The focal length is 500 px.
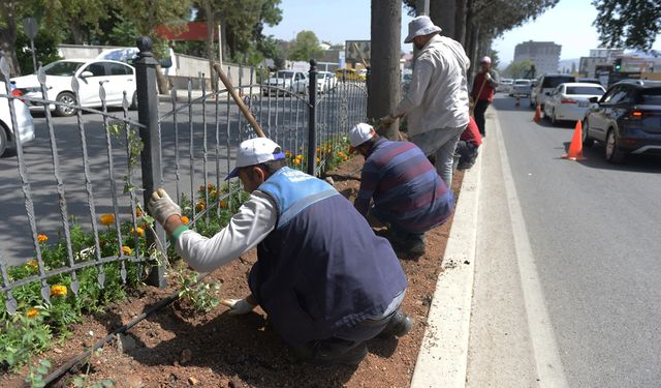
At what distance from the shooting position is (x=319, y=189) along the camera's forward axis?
236cm

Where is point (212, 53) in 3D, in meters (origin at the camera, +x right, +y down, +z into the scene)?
(-6.20, -7.36, 26.42)

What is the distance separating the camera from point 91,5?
76.4 feet

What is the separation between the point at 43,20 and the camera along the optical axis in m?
23.4

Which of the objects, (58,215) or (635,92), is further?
(635,92)

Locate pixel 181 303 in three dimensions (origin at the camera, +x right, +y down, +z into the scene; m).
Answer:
(-0.90, 0.66, 3.04)

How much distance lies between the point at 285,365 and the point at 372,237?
84 cm

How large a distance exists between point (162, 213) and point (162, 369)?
0.75 meters

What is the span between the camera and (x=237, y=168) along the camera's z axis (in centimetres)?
247

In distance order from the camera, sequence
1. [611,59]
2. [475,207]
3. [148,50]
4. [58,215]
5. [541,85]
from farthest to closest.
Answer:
[611,59] → [541,85] → [475,207] → [58,215] → [148,50]

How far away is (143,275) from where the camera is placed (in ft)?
10.1

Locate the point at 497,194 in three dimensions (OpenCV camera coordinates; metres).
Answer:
(2.49, 0.00, 7.52)

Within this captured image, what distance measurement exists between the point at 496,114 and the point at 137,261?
71.6 ft

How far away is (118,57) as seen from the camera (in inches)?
958

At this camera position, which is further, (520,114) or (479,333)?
(520,114)

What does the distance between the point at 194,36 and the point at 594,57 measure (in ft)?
186

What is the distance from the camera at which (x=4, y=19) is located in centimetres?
1969

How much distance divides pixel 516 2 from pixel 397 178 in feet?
111

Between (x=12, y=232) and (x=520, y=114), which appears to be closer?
(x=12, y=232)

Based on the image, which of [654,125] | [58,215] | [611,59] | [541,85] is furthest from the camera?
[611,59]

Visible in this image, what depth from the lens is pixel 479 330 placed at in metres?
3.46

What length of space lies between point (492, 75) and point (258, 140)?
35.5ft

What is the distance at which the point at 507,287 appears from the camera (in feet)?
13.8
